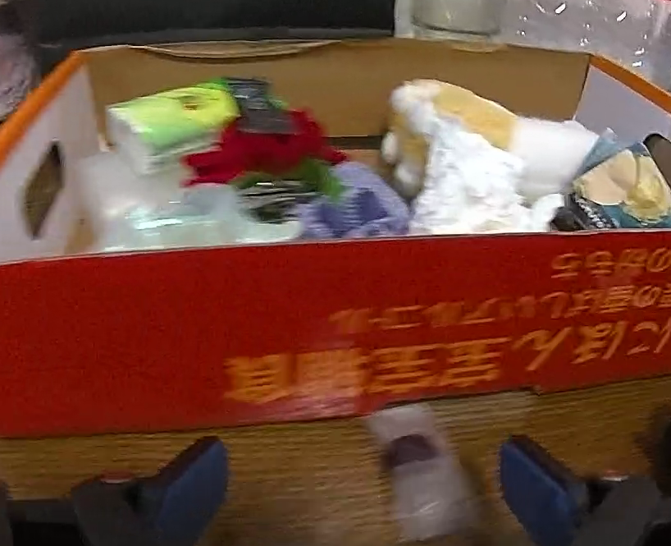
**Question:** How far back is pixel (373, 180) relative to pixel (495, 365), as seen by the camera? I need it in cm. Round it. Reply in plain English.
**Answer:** The depth gap between pixel (495, 365) and the farther pixel (373, 180) is 4 centimetres.

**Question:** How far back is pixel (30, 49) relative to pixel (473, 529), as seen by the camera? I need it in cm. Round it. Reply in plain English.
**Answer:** The depth gap between pixel (473, 529) and the farther pixel (30, 49) is 28 centimetres.

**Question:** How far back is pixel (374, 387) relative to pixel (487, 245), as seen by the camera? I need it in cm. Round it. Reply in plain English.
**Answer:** The depth gap between pixel (487, 245) and the farther pixel (374, 387) is 3 centimetres.

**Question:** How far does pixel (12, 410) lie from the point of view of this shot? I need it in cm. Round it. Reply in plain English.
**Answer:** Pixel (12, 410) appears at a camera distance of 17 centimetres.

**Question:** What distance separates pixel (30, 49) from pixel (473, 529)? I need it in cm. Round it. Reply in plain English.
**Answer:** Measured point to point, pixel (30, 49) and pixel (473, 529) are 48 centimetres apart.

